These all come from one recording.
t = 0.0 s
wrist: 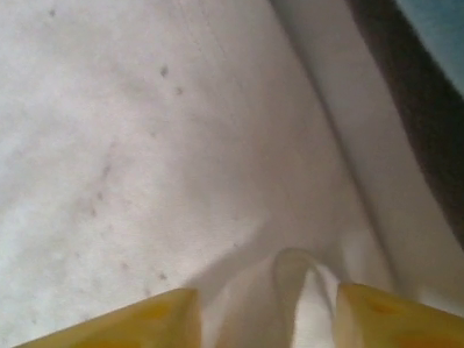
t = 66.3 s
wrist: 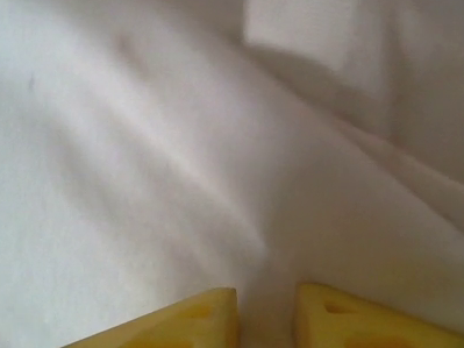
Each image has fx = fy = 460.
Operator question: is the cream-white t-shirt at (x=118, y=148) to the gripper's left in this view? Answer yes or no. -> yes
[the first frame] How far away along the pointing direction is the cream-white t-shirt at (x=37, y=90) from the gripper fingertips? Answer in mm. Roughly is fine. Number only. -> 77
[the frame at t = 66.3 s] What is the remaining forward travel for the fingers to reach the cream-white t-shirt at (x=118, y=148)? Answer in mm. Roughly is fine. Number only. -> 52
